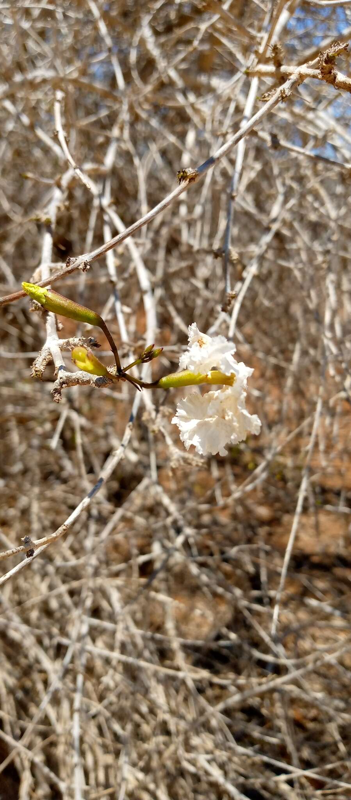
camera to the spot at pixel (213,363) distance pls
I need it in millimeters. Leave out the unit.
211
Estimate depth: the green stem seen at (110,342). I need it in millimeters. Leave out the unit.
201
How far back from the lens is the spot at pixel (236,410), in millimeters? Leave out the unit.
213
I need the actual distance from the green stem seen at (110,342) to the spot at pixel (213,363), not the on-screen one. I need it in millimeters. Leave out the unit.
35
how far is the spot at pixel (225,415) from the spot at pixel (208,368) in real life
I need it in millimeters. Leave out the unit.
17
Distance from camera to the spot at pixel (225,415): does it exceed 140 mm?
yes
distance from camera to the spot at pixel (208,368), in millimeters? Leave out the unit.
212
